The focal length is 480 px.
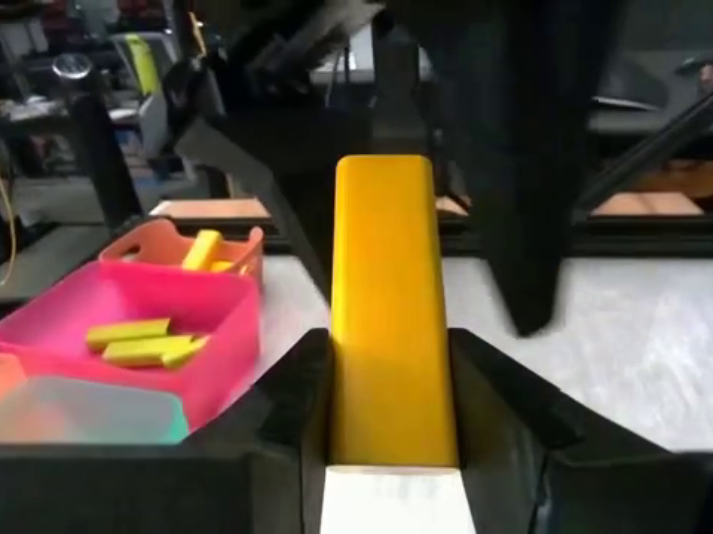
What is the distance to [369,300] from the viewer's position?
0.10 metres

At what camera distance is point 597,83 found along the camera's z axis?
9.6 cm

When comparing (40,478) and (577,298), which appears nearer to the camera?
(40,478)

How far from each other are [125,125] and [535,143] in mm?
2052

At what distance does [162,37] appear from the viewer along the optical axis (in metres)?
2.31

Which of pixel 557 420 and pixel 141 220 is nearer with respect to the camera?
pixel 557 420

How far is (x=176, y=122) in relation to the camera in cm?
14.9

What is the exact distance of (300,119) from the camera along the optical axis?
0.491 ft

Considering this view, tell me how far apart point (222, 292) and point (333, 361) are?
0.33 meters

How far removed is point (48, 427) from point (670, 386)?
43.7 cm

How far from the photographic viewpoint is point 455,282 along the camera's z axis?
19.58 inches

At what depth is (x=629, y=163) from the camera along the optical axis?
0.48 m

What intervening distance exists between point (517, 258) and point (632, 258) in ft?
1.62

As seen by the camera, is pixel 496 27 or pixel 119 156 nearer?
pixel 496 27

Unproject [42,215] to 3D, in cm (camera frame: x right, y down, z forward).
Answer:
(-205.6, -33.6, 301.7)

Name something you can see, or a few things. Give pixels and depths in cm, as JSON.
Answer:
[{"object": "yellow block", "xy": [388, 297], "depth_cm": 10.5}]

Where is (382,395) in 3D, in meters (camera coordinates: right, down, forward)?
(0.005, 0.025, 0.094)

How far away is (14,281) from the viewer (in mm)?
2382
